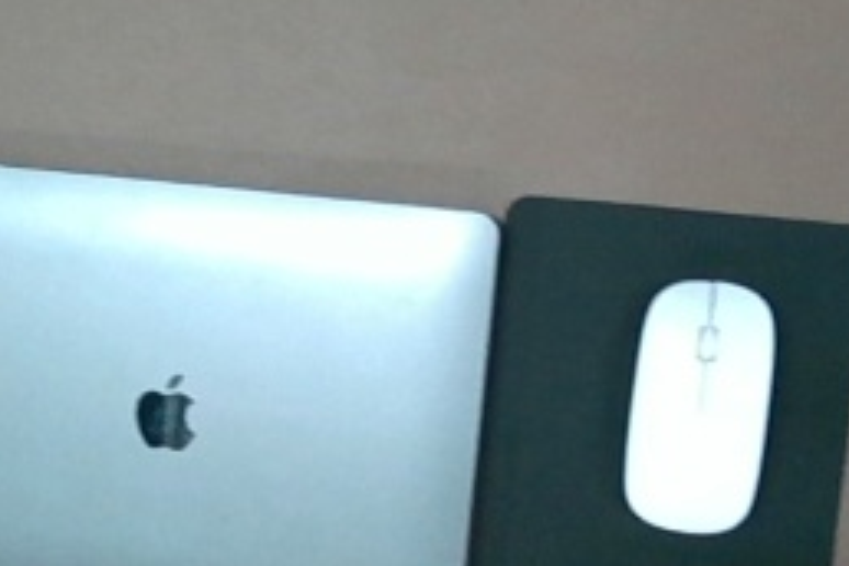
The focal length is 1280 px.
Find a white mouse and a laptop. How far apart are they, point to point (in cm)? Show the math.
White mouse: pixel (709, 334), depth ≈ 55.9 cm
Laptop: pixel (166, 399), depth ≈ 60.9 cm
Offset in the image plane ≈ 25.2 cm
Depth offset = 60.9 − 55.9 = 5.0 cm
Total distance = √(offset in the image plane² + depth offset²) = √(25.2² + 5.0²) = 25.7 cm
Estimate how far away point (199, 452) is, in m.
0.61
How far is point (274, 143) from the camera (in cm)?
60.1
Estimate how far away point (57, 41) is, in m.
0.61
